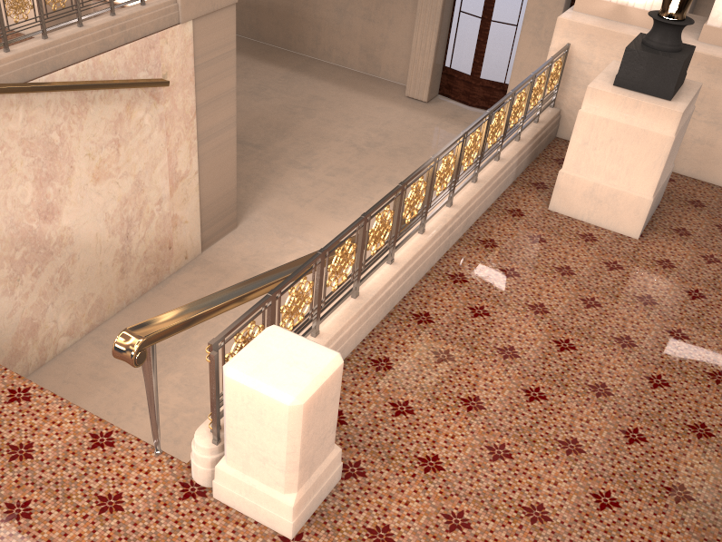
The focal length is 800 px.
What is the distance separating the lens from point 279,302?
379cm

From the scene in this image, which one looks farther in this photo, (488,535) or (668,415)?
(668,415)

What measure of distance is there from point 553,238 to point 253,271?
210 inches

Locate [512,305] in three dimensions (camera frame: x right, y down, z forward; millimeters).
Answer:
(968, 224, 5178)

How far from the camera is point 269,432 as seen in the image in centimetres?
322

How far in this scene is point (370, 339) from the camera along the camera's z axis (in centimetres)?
475

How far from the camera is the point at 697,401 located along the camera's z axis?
4.57 metres

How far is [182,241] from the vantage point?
403 inches

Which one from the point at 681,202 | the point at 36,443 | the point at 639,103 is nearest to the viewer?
the point at 36,443

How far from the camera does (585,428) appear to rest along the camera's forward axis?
4.28 m

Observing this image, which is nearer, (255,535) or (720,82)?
(255,535)

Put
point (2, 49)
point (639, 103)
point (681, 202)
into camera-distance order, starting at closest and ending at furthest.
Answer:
point (639, 103)
point (681, 202)
point (2, 49)

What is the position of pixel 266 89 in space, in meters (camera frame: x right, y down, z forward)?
(-1.77, -3.34, 15.45)

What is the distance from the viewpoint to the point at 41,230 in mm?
7983

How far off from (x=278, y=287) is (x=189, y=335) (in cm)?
581

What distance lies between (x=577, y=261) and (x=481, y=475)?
2.27 metres

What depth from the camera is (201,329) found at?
9.39 m

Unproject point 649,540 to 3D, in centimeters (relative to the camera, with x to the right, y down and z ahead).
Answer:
(137, 127, 368)

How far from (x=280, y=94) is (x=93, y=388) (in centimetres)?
834

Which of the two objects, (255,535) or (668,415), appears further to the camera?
(668,415)

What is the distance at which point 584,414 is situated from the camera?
4379 millimetres

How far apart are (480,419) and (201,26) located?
21.5 feet

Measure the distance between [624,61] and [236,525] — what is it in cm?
410
